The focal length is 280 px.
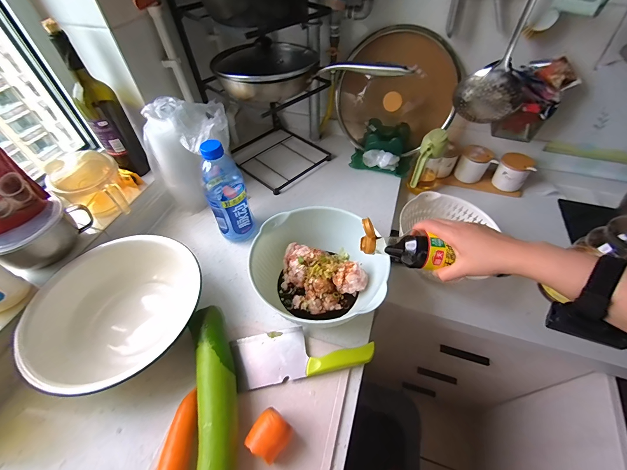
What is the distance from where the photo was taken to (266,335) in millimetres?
526

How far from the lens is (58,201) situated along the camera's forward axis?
0.555 meters

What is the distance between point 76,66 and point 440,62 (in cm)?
82.1

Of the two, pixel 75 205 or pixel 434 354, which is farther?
pixel 434 354

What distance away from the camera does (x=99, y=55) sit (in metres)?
0.576

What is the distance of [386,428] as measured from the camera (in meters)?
1.149

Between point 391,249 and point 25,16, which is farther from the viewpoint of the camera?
point 25,16

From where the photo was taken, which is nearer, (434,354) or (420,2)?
(420,2)

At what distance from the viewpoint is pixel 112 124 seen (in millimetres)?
623

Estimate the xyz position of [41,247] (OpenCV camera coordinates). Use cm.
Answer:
(-50.8, 2.3, 52.9)

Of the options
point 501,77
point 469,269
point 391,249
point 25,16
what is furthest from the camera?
point 501,77

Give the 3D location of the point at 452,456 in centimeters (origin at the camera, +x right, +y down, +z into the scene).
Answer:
(52.5, 83.4, 106.7)

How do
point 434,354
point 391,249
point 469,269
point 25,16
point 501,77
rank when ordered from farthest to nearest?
point 434,354 > point 501,77 > point 25,16 > point 391,249 > point 469,269

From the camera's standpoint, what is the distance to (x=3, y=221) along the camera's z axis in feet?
1.585

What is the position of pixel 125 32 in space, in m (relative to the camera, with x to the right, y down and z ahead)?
(-0.367, -0.396, 0.553)

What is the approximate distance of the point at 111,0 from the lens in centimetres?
51.6

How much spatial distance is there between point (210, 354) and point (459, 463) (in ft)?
3.710

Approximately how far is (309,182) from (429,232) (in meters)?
0.449

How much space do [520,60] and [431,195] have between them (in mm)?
402

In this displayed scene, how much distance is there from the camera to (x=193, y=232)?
0.716 m

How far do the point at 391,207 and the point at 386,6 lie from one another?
54.5 centimetres

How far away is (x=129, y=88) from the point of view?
2.025 feet

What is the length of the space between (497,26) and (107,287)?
3.331 feet
